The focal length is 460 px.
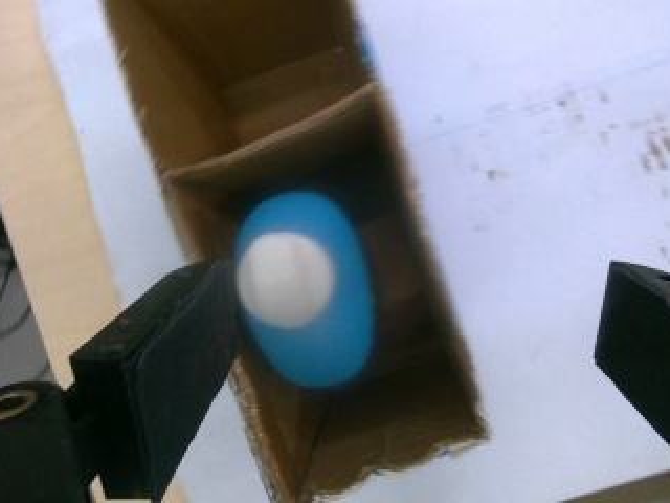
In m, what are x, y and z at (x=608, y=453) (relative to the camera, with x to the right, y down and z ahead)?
(0.210, 0.155, 0.331)

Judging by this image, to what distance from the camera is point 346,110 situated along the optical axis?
0.185m

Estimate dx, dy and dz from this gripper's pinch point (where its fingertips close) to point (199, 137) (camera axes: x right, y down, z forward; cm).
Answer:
(-9.2, -7.1, 14.4)

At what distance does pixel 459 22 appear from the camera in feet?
1.115

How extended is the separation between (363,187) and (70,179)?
0.791 ft

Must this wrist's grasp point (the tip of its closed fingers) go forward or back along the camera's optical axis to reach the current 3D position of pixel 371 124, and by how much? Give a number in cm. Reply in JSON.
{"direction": "forward", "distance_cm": 11.4}

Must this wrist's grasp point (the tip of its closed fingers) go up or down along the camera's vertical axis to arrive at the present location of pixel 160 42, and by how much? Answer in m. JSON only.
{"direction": "up", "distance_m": 0.116}

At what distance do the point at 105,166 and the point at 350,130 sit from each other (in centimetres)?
24.2

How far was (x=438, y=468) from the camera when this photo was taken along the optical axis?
34.7cm

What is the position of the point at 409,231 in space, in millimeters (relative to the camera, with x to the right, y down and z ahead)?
(57, -15, 341)

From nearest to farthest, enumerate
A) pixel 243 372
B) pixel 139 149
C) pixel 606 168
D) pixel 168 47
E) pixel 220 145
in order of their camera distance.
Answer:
pixel 243 372
pixel 168 47
pixel 220 145
pixel 606 168
pixel 139 149

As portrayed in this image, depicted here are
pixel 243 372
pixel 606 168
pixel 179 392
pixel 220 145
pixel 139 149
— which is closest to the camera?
pixel 179 392

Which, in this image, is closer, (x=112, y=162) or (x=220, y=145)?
(x=220, y=145)

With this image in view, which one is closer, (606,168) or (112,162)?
(606,168)

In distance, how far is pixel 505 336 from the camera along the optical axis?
339 millimetres

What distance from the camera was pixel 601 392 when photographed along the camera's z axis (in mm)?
331

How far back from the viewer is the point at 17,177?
1.300 ft

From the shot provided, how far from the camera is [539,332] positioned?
336mm

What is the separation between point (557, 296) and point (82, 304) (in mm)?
382

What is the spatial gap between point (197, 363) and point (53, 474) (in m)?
0.033

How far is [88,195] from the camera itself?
38.4cm

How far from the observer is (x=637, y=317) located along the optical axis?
8.0 cm

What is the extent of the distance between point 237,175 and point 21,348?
112.4 cm

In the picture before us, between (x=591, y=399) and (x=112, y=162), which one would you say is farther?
(x=112, y=162)

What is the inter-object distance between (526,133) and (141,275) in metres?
0.320

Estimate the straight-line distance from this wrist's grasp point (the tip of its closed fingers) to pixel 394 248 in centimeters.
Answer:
23.2

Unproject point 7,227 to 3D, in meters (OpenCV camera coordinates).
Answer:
(-0.272, -0.020, 0.400)
